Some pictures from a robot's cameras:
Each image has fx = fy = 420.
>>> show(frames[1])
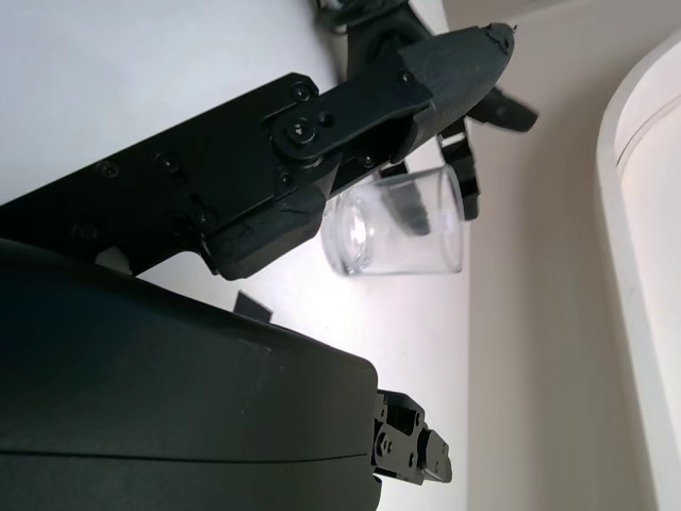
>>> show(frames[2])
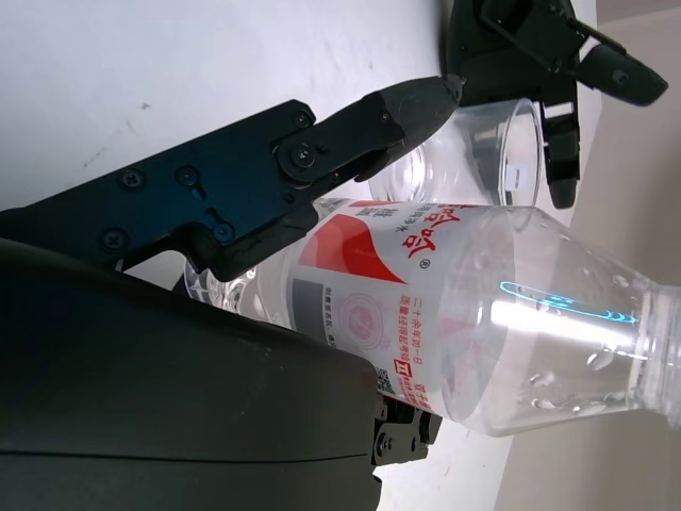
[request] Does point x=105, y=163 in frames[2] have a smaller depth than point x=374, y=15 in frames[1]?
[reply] Yes
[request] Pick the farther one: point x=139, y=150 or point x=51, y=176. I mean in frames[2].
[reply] Point x=139, y=150
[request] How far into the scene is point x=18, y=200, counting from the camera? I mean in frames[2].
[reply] Roughly 130 millimeters
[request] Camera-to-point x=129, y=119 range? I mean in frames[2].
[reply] Roughly 153 millimeters
